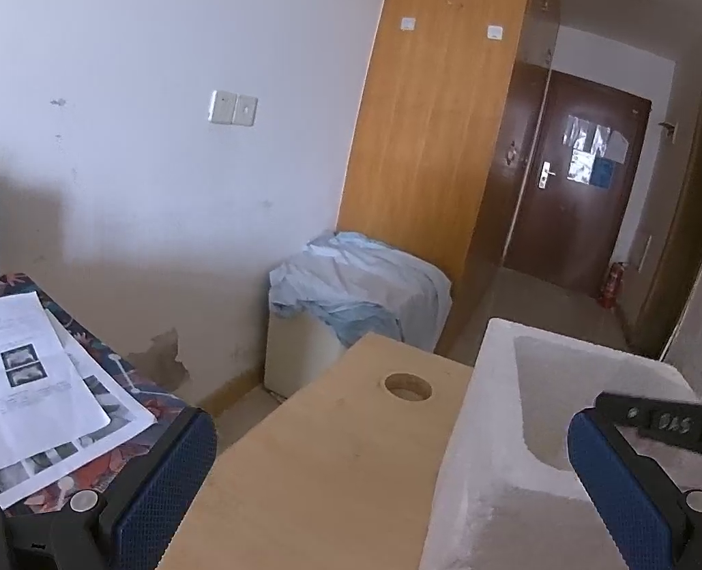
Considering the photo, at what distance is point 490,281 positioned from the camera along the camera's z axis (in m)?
3.04

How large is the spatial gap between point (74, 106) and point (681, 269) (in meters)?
3.22

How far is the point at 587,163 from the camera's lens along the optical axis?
3352mm

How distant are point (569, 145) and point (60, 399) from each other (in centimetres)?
408.3

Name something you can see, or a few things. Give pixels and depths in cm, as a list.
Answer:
- table (286, 530): 27.7 cm

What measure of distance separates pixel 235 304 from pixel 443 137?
99.8 cm

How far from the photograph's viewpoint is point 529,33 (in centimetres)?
149.4

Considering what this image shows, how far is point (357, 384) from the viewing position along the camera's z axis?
1.580 feet

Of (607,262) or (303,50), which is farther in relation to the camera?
(607,262)

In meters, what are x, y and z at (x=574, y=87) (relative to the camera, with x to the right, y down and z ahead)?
(2.043, -1.873, 3.215)

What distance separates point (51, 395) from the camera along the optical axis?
33.3 cm

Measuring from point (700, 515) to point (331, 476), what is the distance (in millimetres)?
325

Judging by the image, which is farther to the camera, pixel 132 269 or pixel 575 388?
pixel 132 269

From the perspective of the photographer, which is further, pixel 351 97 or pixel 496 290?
pixel 496 290

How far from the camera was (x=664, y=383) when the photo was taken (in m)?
0.26

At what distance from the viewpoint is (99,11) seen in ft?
1.92

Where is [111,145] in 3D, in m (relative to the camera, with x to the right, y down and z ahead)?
(-0.520, -0.296, 0.762)

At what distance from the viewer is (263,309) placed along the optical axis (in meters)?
1.52
